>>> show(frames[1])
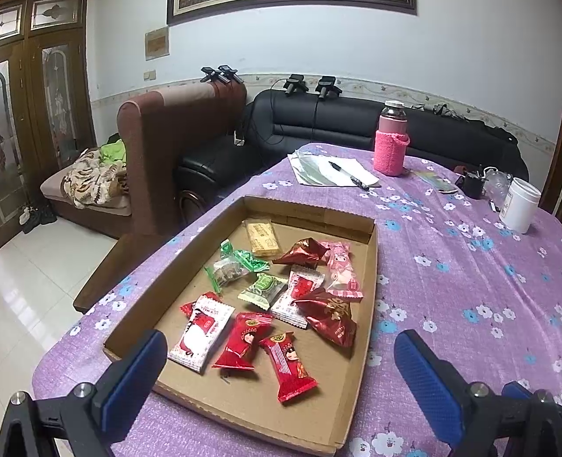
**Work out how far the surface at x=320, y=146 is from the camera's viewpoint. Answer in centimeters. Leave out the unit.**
77.5

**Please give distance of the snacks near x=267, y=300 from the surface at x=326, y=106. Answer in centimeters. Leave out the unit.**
149.6

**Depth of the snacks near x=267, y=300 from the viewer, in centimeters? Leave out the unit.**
26.2

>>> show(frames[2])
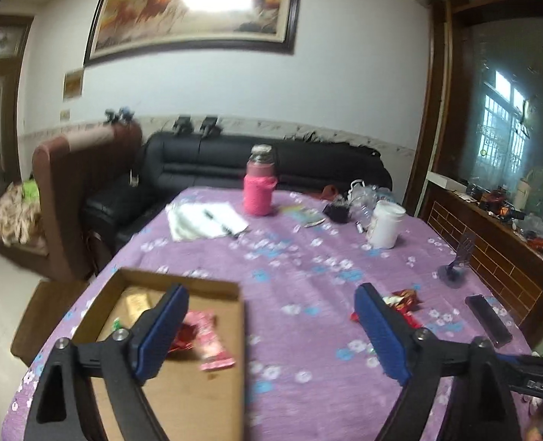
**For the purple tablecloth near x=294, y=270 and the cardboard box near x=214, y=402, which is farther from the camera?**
purple tablecloth

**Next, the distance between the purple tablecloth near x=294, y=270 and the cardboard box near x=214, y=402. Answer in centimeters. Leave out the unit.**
28.3

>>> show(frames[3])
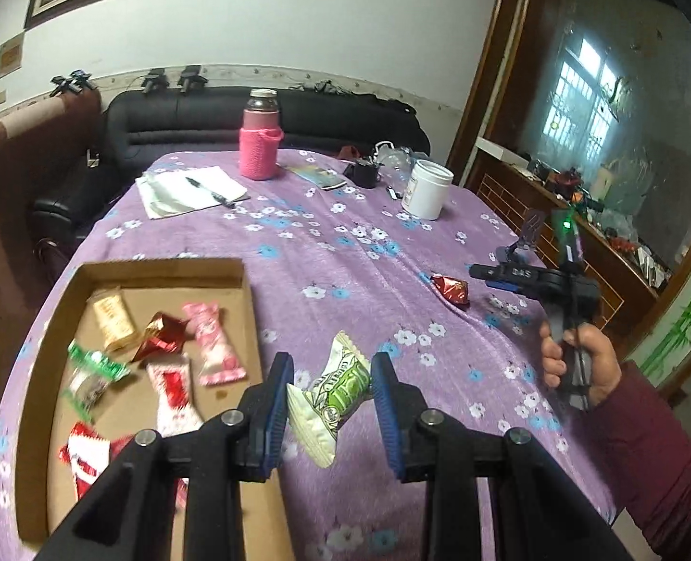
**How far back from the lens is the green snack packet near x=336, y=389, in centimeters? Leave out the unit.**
10.8

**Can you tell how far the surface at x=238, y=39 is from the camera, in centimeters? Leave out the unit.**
112.5

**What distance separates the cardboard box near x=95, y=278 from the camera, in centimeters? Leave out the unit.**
24.7

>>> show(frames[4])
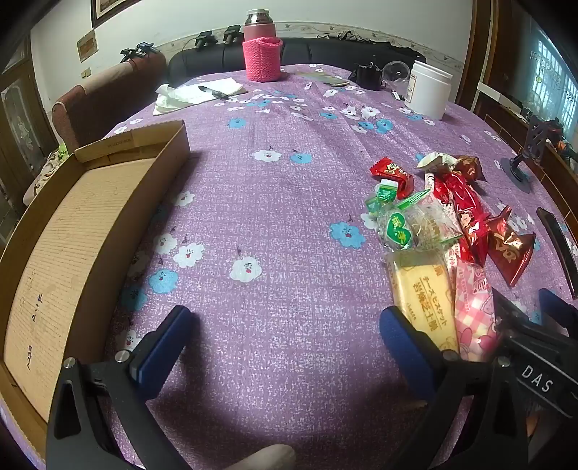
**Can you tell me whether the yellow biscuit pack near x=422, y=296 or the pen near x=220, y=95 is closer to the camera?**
yellow biscuit pack

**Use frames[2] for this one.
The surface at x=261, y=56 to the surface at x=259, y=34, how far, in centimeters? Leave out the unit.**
19.2

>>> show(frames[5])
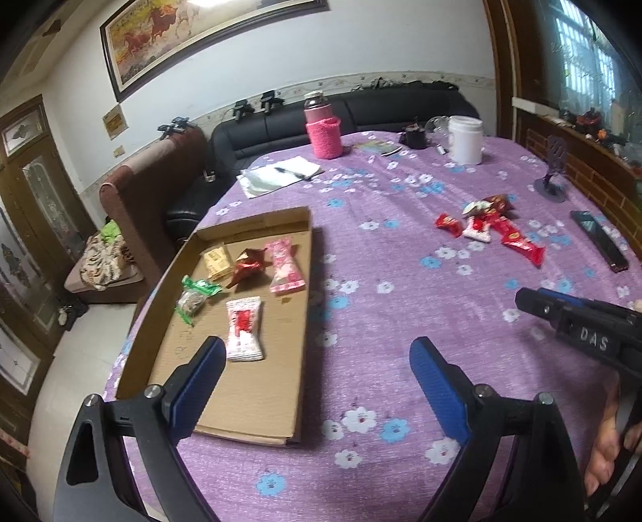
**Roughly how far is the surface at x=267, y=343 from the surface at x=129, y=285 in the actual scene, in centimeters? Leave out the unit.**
168.7

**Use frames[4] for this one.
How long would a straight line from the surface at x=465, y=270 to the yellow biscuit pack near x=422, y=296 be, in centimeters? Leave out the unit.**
2.8

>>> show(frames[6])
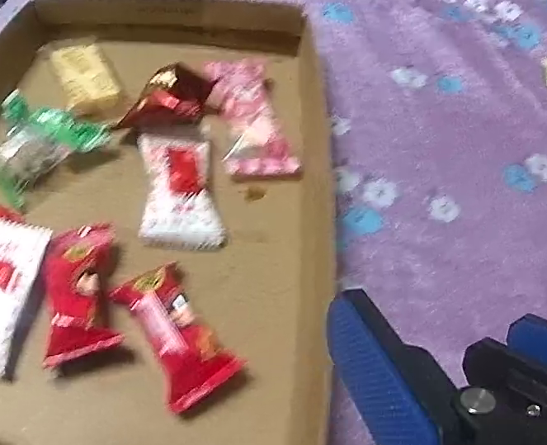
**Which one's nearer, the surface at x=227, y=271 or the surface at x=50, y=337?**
surface at x=50, y=337

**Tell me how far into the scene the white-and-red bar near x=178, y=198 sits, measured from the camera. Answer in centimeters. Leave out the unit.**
24.4

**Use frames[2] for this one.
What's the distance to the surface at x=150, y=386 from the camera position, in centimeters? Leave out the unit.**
18.8

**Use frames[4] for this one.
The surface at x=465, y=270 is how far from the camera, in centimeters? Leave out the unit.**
8.6

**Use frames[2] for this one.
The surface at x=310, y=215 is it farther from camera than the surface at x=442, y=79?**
no

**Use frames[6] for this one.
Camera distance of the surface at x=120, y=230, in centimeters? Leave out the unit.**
24.3

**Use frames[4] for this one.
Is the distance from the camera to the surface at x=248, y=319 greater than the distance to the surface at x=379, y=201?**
no

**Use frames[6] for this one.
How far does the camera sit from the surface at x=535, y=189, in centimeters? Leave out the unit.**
30.4

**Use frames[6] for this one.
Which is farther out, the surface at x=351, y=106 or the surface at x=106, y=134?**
surface at x=351, y=106

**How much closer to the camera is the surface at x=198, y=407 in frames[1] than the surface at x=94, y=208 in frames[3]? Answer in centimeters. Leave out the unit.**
73.7

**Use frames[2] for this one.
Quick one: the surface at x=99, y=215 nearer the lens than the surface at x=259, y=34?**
yes

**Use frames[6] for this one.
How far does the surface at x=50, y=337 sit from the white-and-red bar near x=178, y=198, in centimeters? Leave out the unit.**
9.1

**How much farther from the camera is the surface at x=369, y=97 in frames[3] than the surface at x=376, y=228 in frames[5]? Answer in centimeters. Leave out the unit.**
113.4

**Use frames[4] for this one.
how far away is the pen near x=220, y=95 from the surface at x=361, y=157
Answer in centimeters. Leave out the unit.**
29.6

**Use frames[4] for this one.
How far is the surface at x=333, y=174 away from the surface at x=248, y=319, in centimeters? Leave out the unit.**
13.5

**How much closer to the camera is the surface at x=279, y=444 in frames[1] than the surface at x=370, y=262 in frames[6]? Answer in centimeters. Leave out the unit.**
11.8

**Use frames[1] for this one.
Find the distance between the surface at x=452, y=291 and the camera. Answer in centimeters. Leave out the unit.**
29.8

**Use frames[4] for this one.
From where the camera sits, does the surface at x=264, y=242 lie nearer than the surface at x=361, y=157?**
yes

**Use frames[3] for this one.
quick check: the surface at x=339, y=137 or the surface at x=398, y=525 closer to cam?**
surface at x=398, y=525

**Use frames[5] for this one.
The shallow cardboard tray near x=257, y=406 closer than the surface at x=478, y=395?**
no

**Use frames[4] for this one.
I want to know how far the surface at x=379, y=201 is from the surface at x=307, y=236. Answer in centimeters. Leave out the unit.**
5.5

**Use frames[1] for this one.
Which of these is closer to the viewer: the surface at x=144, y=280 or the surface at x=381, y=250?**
surface at x=144, y=280

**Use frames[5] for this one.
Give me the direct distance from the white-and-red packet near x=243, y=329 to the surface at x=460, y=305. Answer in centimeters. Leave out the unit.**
22.5

